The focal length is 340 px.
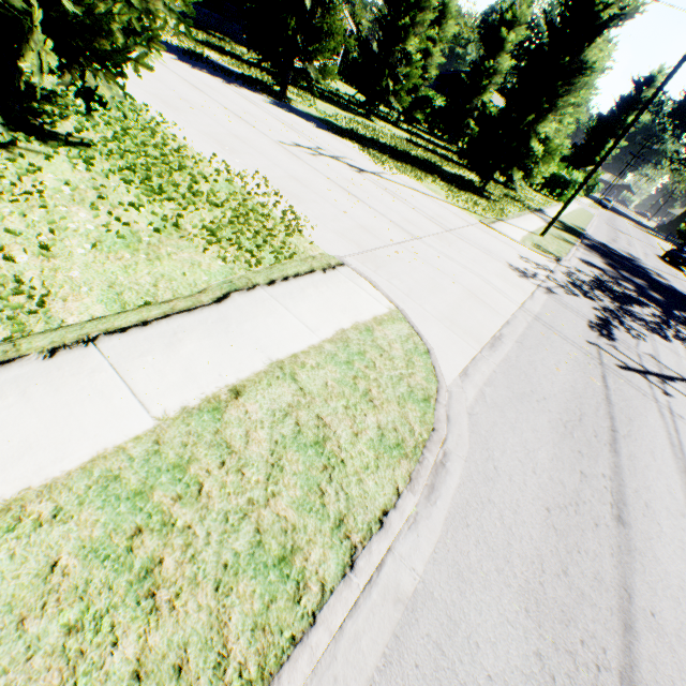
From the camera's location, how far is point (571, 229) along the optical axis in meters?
22.7

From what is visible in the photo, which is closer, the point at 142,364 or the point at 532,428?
the point at 142,364

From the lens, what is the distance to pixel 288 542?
2.66 m

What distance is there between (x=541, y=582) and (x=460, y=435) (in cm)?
161

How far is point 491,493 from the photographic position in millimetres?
3914

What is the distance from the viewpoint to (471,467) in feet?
13.4

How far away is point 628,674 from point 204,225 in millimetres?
7292

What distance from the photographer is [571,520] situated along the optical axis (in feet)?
13.4

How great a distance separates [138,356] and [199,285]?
1.55 meters

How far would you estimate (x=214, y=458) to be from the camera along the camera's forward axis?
2.91 m

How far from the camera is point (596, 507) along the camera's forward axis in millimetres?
4387

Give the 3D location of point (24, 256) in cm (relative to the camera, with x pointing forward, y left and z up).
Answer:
(376, 349, 95)

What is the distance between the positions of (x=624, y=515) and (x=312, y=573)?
4.38 meters

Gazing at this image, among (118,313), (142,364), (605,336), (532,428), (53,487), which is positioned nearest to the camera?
(53,487)

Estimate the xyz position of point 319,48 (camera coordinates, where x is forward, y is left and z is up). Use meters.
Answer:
(15.23, 1.02, 13.06)

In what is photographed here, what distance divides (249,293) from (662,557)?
20.3ft

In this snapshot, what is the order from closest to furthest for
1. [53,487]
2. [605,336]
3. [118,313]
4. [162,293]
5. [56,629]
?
1. [56,629]
2. [53,487]
3. [118,313]
4. [162,293]
5. [605,336]

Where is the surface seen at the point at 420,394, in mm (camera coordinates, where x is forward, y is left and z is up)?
(4547, -1030, -689)

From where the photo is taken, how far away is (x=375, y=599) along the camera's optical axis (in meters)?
2.71

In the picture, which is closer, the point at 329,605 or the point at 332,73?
the point at 329,605

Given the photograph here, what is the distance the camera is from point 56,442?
256 cm

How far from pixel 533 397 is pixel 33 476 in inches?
248

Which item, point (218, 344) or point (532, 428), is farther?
point (532, 428)
